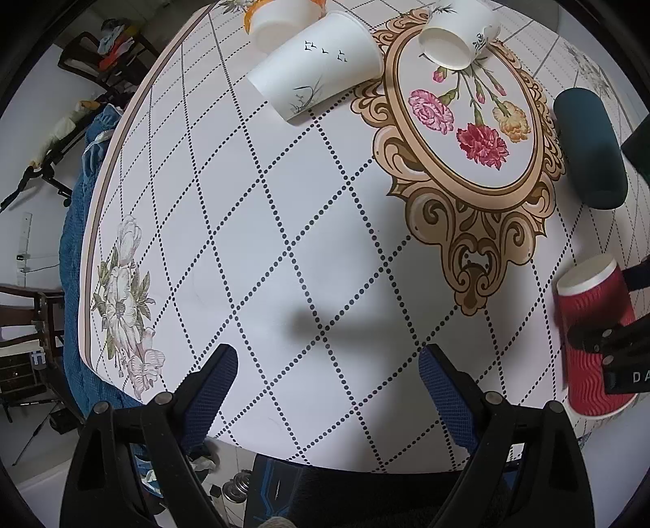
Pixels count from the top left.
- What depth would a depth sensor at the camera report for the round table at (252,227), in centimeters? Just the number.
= 18.2
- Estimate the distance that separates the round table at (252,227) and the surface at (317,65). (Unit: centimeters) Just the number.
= 13.1
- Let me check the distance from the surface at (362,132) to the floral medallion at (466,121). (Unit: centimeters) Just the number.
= 9.7
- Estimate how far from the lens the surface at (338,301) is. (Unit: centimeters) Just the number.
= 17.1
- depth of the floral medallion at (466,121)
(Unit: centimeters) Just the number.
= 16.0
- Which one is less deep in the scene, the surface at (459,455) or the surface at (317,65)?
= surface at (317,65)
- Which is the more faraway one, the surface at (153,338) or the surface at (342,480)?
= surface at (153,338)
